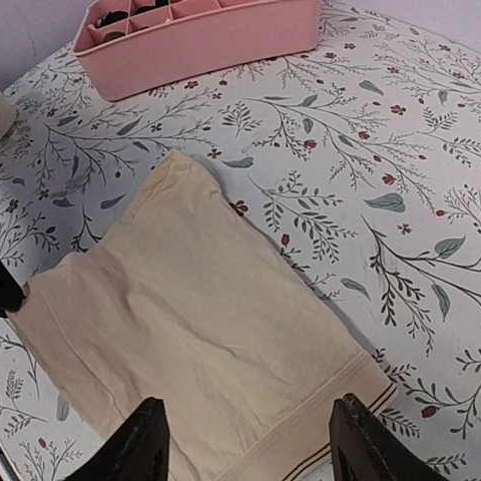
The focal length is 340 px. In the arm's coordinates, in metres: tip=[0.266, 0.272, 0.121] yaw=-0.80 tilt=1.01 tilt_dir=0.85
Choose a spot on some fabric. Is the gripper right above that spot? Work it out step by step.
Fabric: at (184, 311)
Spot straight below the gripper: (273, 421)
Gap right in the picture ~ -0.057 m
Gap up in the picture ~ 0.075 m
Picture right, in the arm's axes = (cos(yaw), sin(yaw)) = (cos(-0.80), sin(-0.80)) = (0.697, -0.717)
Picture up, in the arm's axes = (-sin(yaw), cos(yaw)) = (0.717, 0.697)
Move = gap right * picture right + gap up * picture up = -0.057 * (0.697, -0.717) + 0.075 * (0.717, 0.697) = (0.014, 0.093) m
Target = tip + move = (0.266, 0.272) + (0.014, 0.093) = (0.280, 0.365) m
Length of the move = sqrt(0.014**2 + 0.093**2) = 0.094 m
Lined up (within 0.02 m)? 0.094 >= 0.02, so no
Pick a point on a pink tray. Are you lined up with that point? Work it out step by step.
Pink tray: at (193, 37)
Spot straight below the gripper: (273, 421)
Gap right in the picture ~ -0.058 m
Gap up in the picture ~ 0.360 m
Picture right, in the arm's axes = (cos(yaw), sin(yaw)) = (cos(-0.80), sin(-0.80)) = (0.697, -0.717)
Picture up, in the arm's axes = (-sin(yaw), cos(yaw)) = (0.717, 0.697)
Move = gap right * picture right + gap up * picture up = -0.058 * (0.697, -0.717) + 0.360 * (0.717, 0.697) = (0.218, 0.293) m
Target = tip + move = (0.266, 0.272) + (0.218, 0.293) = (0.484, 0.565) m
Length of the move = sqrt(0.218**2 + 0.293**2) = 0.365 m
Lined up (within 0.02 m)? 0.365 >= 0.02, so no
